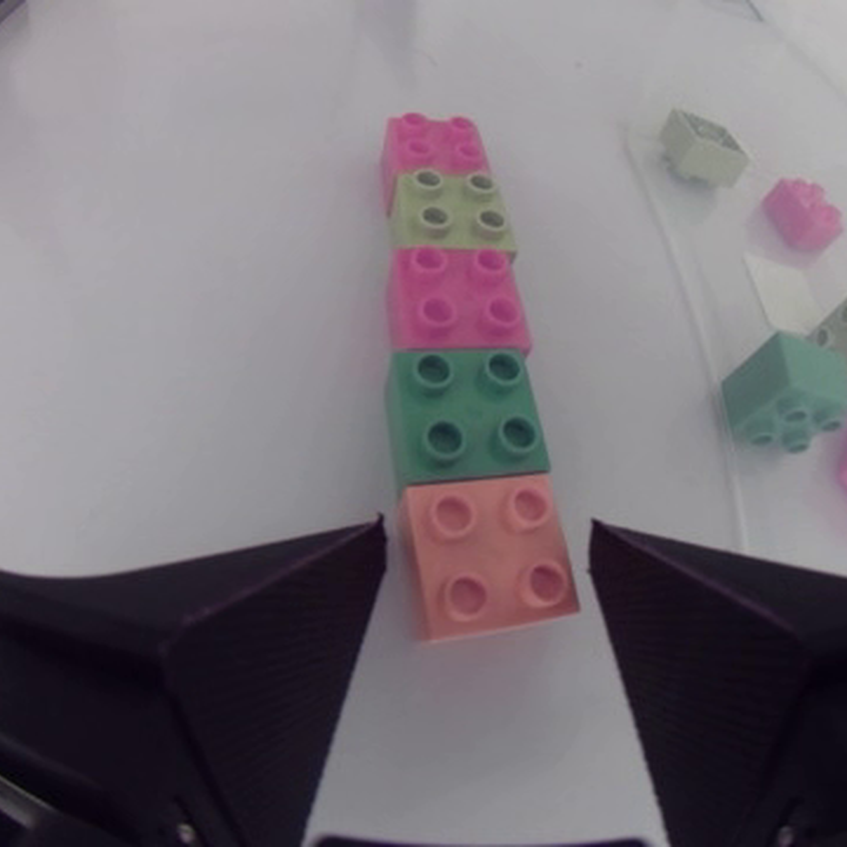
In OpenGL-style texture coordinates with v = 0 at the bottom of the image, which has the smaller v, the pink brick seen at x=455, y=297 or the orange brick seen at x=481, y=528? the orange brick
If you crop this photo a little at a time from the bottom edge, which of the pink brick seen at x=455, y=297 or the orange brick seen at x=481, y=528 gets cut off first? the orange brick
